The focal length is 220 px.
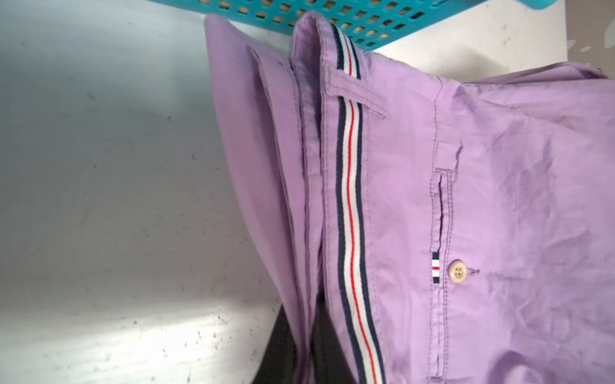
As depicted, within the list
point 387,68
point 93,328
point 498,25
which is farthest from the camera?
point 498,25

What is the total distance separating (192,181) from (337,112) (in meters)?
0.093

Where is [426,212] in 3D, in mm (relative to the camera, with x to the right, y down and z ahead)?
(88, 17, 155)

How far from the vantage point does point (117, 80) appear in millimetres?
117

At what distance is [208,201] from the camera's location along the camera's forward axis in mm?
134

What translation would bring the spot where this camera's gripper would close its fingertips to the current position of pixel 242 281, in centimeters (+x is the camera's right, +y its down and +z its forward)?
(-4.0, 0.6, 4.4)

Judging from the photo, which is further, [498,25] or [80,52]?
[498,25]

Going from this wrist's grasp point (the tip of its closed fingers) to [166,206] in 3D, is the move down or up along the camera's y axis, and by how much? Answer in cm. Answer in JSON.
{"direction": "up", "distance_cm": 4.0}

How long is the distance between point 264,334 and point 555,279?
0.245 meters

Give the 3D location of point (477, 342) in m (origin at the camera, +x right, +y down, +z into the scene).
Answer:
(0.133, 0.112, 0.165)

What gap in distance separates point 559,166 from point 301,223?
237 millimetres

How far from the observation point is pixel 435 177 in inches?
6.27

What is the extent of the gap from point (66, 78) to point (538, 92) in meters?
0.340

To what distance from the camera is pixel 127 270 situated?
0.116 m

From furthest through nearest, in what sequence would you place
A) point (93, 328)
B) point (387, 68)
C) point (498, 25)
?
point (498, 25), point (387, 68), point (93, 328)

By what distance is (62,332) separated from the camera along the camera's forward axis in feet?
0.343

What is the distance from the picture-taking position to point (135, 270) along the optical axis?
11.7 centimetres

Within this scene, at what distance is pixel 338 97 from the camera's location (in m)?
0.107

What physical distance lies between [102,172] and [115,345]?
86mm

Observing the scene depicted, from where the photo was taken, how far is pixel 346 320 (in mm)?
91

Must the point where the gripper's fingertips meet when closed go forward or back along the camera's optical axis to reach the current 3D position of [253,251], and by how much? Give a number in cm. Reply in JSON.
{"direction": "forward", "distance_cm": 4.9}

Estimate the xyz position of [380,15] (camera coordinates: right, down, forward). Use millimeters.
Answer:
(47, -101, 135)

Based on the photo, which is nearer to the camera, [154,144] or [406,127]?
[154,144]

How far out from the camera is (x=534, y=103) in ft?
0.631

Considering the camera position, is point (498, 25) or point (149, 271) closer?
point (149, 271)

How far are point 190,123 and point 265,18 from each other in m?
0.080

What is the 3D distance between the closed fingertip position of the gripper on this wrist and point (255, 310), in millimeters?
62
